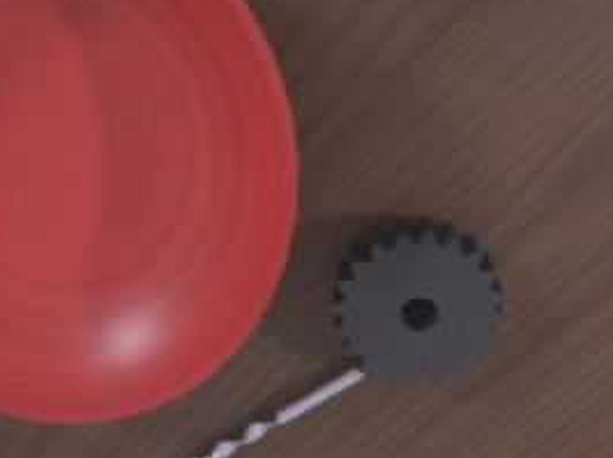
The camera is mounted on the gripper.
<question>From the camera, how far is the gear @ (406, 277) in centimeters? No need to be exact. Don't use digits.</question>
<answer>nineteen centimetres</answer>
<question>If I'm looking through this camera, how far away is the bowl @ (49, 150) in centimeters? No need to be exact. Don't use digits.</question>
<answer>twenty centimetres</answer>
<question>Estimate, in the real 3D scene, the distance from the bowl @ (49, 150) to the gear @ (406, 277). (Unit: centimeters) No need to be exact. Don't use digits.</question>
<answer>eleven centimetres</answer>
